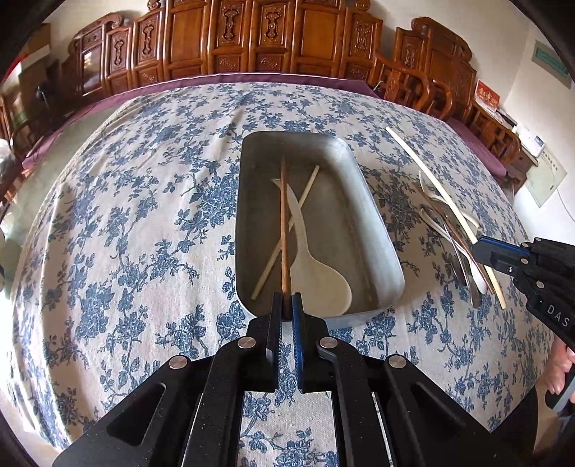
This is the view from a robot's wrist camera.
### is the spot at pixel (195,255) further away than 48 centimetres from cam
no

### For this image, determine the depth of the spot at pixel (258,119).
35.3 centimetres

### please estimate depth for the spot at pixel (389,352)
16.8 centimetres

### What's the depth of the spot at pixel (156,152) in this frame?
28.5 centimetres

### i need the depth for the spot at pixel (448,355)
16.5 centimetres

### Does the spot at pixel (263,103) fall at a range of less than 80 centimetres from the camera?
yes

